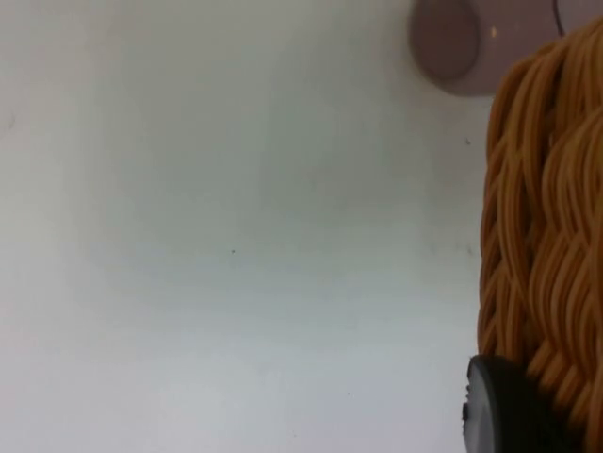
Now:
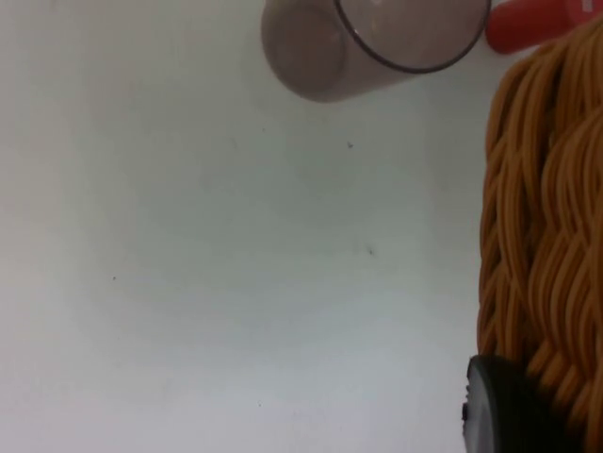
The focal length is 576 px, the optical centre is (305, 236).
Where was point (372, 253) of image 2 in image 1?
[471, 260]
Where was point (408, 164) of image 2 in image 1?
hidden
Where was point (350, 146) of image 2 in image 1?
[467, 151]
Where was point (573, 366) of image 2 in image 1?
on the gripper
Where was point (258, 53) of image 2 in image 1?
[397, 44]
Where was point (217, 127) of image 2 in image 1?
[348, 117]
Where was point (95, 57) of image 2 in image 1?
[246, 28]
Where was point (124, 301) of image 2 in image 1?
[240, 284]
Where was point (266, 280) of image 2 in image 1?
[371, 277]
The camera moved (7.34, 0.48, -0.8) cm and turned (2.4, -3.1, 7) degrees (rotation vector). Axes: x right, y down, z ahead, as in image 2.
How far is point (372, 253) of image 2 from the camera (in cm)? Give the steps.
Same point in image 1: (471, 260)
Lens distortion: small
With the camera's turn undone = (471, 260) rotated by (-2.4, 3.1, -7) degrees = (509, 262)
Disparity in x = 509 - 372 = 137 px
Pixels from centre = 509 - 305 = 204 px
Depth = (focal length * move right - pixels from centre * move ahead) / disparity = (576 * 7.34 - 204 * (-0.8)) / 137 = (4227.84 - (-163.2)) / 137 = 4391.04 / 137 = 32.1 cm
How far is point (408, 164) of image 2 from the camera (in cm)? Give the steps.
Same point in image 1: hidden, so can't triangulate
Depth by eye ≈ 33.0 cm
